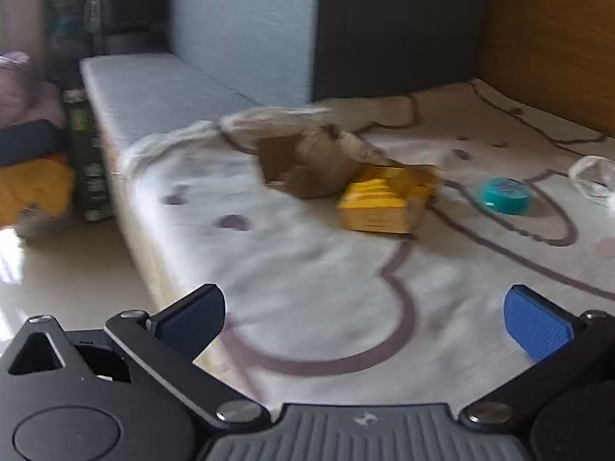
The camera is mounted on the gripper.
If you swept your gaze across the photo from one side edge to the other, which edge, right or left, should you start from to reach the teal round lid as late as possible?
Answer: left
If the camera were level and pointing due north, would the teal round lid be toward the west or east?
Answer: east
